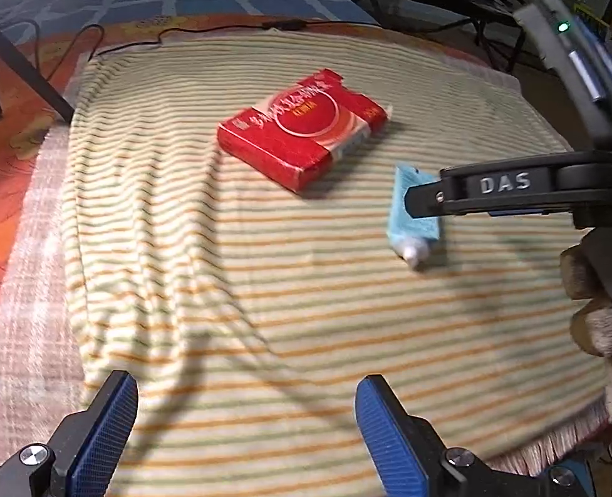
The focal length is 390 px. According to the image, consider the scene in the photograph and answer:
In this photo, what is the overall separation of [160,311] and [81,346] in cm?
4.4

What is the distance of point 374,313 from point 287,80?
0.244 metres

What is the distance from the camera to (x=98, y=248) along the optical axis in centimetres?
19.7

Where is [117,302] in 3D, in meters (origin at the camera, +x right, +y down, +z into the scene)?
(-0.095, 0.026, 0.177)

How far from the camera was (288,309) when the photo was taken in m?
0.199

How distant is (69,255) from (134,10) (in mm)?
600

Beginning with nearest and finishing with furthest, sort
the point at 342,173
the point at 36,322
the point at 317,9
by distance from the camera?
the point at 36,322, the point at 342,173, the point at 317,9

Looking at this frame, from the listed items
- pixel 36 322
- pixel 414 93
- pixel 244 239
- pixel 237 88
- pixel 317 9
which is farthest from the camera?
pixel 317 9

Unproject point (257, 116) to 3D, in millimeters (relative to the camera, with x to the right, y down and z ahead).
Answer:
(-33, -97, 268)

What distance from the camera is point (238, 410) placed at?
16.4 cm

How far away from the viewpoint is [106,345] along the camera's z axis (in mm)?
160

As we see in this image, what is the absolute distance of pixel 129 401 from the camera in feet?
0.314

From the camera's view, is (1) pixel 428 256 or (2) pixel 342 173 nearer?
(1) pixel 428 256

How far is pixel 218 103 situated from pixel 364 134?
0.404 ft

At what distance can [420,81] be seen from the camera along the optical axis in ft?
1.330

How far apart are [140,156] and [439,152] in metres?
0.243

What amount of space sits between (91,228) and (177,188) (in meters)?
0.060

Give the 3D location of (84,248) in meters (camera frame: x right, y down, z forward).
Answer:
(-0.126, -0.002, 0.196)

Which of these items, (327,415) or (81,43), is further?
(81,43)

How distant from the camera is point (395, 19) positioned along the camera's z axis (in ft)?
5.136

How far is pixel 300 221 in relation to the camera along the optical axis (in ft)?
0.781

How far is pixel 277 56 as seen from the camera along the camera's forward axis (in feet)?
1.213

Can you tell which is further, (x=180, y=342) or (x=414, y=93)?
(x=414, y=93)
